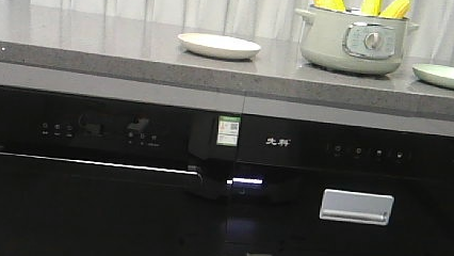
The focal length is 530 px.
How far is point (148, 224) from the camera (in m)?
1.202
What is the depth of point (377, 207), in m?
1.232
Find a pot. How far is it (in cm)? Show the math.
Position in the image: (349, 41)
Opposite edges: (303, 34), (403, 48)
Apparent size = sqrt((403 - 303)^2 + (48 - 34)^2) = 101 px
True size ≈ 23.2 cm
Distance = focal length * true size / apparent size = 530 * 23.2 / 101 = 121.7 cm
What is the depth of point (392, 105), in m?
1.132
